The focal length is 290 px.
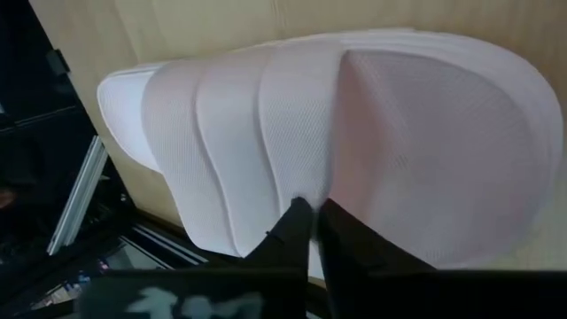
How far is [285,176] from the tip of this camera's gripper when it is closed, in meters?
0.017

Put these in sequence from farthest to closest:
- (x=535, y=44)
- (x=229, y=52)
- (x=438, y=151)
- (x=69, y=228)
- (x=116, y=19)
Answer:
1. (x=69, y=228)
2. (x=116, y=19)
3. (x=229, y=52)
4. (x=438, y=151)
5. (x=535, y=44)

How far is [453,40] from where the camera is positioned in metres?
0.092

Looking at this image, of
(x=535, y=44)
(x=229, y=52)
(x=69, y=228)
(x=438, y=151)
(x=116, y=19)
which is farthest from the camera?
(x=69, y=228)

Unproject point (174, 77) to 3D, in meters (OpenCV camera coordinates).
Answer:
(-0.055, -0.041, 0.141)

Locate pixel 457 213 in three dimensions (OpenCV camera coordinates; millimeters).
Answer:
(70, 21, 116)

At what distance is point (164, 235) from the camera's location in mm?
320

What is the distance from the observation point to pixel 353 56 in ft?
0.341

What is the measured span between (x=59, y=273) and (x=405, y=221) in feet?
1.309

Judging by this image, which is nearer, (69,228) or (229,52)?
(229,52)

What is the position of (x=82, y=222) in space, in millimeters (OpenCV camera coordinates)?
(-259, 78, 364)

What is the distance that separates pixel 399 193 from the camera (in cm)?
12.5

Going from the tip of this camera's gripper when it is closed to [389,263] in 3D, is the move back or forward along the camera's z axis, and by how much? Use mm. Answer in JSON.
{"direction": "back", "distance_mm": 49}

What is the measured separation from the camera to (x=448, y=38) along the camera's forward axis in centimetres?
9.2

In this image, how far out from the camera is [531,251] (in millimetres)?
113

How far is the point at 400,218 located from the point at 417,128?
0.142 ft

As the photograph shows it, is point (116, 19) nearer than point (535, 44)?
No

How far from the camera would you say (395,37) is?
9.9 cm

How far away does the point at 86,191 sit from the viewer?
0.365 m

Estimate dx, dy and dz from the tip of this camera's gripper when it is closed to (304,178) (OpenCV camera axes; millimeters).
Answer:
(-3, -12, 1)

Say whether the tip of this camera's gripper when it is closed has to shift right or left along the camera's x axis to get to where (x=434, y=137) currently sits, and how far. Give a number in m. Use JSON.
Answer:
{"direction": "right", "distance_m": 0.046}

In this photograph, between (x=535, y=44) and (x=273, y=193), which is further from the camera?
(x=273, y=193)

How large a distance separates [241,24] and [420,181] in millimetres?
111

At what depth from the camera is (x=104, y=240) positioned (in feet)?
1.194

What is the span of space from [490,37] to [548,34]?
0.013m
